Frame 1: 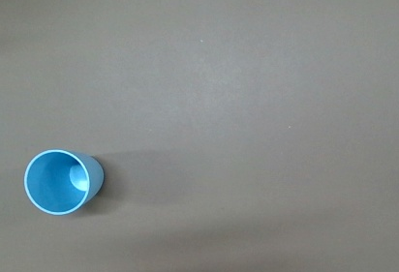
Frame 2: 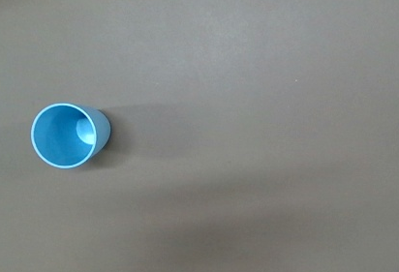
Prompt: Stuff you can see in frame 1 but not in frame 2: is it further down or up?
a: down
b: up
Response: b: up

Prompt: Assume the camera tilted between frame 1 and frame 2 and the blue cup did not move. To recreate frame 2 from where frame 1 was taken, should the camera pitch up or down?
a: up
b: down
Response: b: down

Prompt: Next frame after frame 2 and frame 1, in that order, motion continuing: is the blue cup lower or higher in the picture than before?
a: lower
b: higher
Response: a: lower

